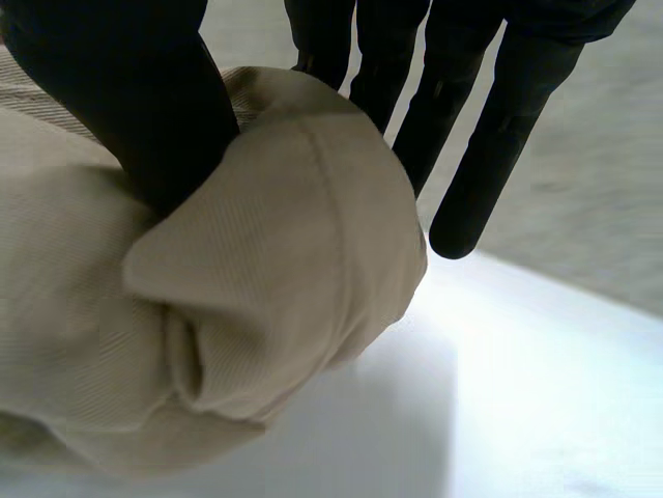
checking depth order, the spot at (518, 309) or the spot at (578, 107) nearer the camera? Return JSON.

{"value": "spot at (518, 309)"}

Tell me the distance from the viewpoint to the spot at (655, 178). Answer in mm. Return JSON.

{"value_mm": 472}

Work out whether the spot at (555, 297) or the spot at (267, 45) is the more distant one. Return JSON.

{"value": "spot at (267, 45)"}

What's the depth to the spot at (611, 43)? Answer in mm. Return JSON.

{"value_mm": 453}

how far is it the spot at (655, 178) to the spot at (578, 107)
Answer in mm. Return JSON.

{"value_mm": 121}

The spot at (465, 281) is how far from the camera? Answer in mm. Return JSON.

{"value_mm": 413}

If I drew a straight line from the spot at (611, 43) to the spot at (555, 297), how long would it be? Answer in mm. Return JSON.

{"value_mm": 292}

